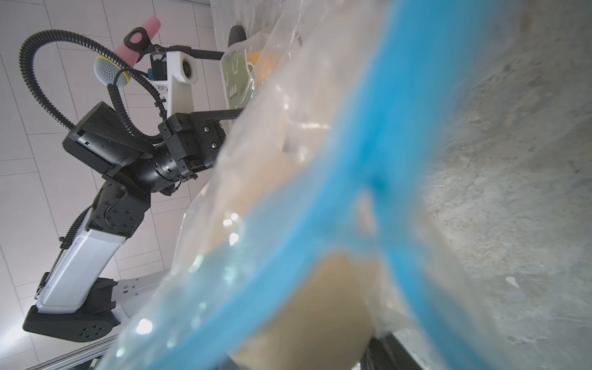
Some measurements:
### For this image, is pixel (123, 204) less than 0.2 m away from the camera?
No.

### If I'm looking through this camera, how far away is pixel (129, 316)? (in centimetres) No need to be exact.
41 cm.

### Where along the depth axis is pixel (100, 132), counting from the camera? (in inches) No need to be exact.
10 in.

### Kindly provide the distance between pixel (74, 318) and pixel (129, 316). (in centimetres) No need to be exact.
8 cm.

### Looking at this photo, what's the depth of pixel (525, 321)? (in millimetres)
133 mm.

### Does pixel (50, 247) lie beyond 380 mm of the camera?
Yes.

